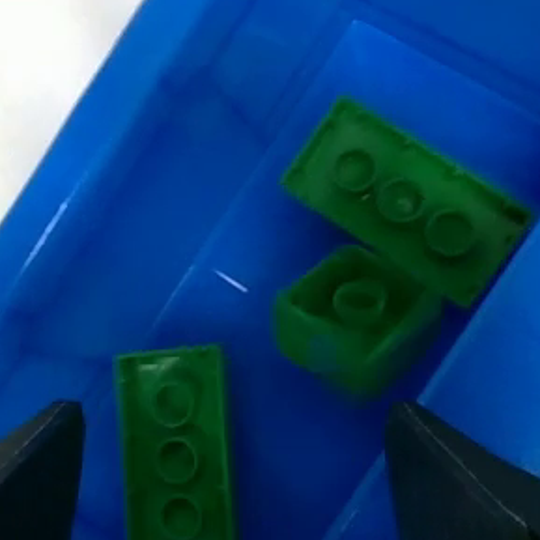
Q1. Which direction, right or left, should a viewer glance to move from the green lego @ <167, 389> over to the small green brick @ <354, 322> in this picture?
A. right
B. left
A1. A

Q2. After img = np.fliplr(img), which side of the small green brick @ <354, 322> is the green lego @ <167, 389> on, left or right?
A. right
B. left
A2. A

